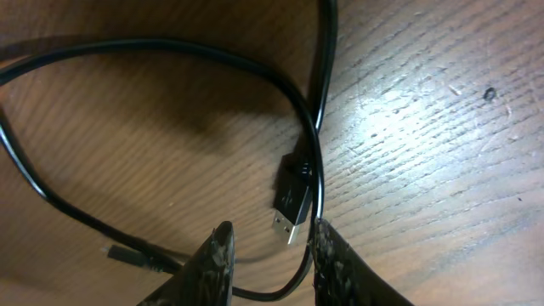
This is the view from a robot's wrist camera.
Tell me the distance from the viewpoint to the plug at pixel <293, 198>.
4.4 inches

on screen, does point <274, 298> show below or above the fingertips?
below

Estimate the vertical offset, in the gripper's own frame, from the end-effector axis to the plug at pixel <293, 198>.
up 0.3 inches

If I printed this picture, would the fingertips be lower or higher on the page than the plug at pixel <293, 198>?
lower

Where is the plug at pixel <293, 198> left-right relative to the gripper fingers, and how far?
right 0.4 inches

